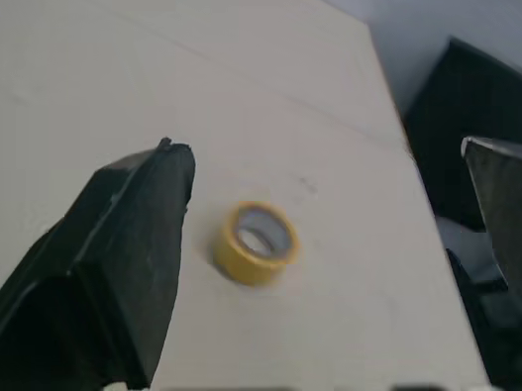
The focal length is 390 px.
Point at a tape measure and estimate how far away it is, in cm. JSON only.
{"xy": [257, 242], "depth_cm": 20.7}
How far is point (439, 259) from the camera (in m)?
0.300
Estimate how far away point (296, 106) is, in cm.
38.2
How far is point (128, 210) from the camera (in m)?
0.062
